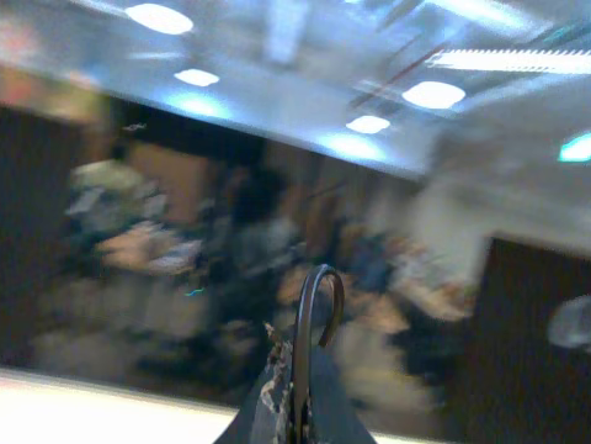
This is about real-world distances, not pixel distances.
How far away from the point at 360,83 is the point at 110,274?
1477 millimetres

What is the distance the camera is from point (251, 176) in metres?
1.991

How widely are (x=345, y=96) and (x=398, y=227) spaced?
27.52 inches

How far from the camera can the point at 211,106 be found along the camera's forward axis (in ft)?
5.682

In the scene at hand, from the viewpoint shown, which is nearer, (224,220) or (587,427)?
(587,427)

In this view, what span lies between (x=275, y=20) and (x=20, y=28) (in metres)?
0.971

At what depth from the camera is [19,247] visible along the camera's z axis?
4.525 feet

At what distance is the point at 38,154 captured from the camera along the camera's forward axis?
1378 mm

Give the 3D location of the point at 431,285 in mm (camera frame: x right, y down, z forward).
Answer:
(695, 324, 2018)

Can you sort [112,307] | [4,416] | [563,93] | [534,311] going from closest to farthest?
[4,416] → [534,311] → [563,93] → [112,307]

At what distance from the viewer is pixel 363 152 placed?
1.806 metres

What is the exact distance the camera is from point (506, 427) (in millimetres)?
683

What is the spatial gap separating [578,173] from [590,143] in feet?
0.419

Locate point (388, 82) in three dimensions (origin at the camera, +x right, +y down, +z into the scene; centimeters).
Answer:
(40.0, -60.0, 170.4)

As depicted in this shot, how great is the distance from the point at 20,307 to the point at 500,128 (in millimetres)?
1965

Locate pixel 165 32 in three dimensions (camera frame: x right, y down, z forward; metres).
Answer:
(-0.526, -0.767, 1.630)

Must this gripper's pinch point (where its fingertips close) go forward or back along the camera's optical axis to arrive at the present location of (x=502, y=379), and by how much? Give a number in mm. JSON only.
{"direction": "forward", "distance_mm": 577}

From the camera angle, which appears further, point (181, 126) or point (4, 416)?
point (181, 126)

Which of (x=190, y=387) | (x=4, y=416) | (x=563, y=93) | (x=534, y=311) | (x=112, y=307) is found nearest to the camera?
(x=4, y=416)

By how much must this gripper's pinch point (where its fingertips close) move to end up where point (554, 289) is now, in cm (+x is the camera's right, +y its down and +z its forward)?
(43.9, 8.0, 56.7)

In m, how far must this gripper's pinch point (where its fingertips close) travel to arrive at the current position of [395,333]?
2.097

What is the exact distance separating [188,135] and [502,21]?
1.412 metres

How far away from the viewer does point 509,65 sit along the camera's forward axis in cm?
149.7

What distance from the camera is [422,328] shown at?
2.046 metres

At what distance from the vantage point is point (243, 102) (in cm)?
174.1

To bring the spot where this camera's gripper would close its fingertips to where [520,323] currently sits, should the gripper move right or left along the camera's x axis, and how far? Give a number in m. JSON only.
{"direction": "right", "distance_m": 0.382}
